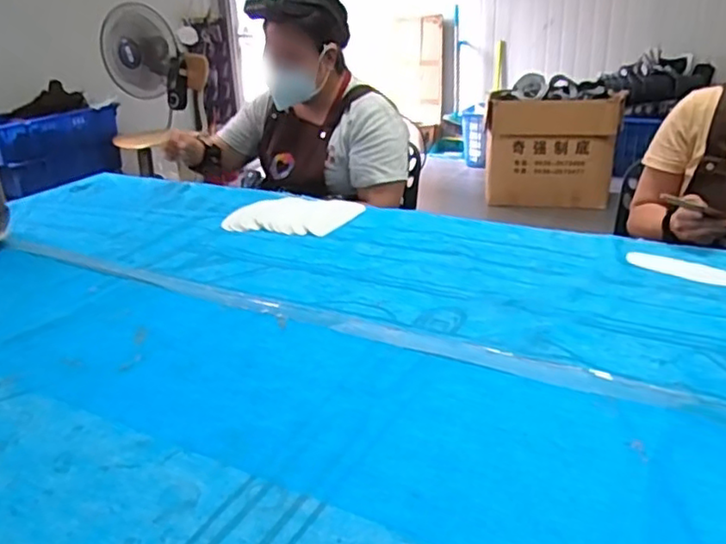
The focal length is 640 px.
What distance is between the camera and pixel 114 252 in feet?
3.782

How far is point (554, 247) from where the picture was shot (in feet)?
3.584

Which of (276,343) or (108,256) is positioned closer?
(276,343)

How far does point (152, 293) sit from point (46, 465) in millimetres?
402

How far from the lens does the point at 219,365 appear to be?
77.8 cm

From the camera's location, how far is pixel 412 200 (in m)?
1.815

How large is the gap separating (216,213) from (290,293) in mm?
456

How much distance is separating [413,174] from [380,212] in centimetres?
50.1

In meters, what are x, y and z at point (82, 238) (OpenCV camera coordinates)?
(-0.561, -0.066, 1.243)

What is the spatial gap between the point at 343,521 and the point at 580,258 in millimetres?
653

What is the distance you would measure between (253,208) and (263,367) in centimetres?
60.9

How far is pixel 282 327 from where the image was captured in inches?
34.10

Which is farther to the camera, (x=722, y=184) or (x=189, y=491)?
(x=722, y=184)

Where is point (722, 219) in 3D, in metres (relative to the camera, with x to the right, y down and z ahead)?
(0.583, -0.085, 1.096)

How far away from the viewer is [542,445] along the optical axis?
0.624 metres

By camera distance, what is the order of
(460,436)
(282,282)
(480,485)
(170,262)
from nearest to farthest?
(480,485), (460,436), (282,282), (170,262)

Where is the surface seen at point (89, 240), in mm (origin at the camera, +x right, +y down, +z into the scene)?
(-541, -62, 1231)

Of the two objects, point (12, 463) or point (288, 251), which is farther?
point (288, 251)

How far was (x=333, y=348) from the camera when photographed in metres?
0.814

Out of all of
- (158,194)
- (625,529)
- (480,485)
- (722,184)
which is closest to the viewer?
(625,529)

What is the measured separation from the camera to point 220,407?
69.7 cm

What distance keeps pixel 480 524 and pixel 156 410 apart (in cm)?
36.5

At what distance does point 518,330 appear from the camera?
32.77 inches
